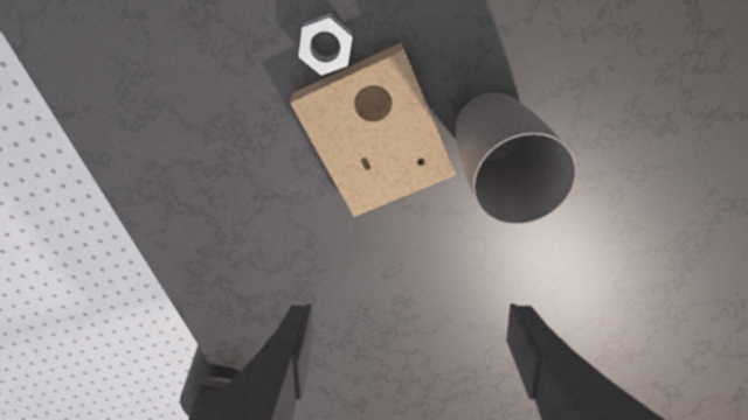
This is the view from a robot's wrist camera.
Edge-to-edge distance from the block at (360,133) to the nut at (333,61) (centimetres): 0.7
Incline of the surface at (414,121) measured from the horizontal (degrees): 0
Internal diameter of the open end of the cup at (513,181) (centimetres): 7.3
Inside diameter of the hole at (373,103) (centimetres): 3.2
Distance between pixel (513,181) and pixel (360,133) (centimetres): 13.8
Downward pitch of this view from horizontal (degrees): 59
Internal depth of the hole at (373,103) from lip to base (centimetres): 2.2
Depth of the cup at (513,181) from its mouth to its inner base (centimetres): 10.0
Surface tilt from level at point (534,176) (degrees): 87
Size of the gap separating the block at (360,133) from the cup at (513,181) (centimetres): 1.0
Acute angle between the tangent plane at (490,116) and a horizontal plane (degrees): 87
